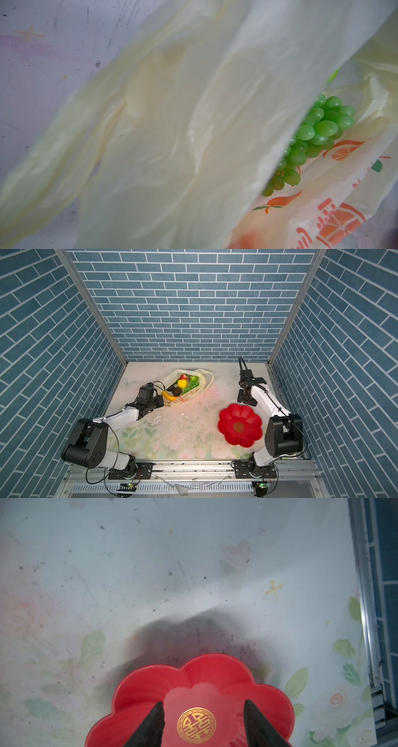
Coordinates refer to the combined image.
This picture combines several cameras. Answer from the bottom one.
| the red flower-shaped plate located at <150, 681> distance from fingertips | 9.6 cm |
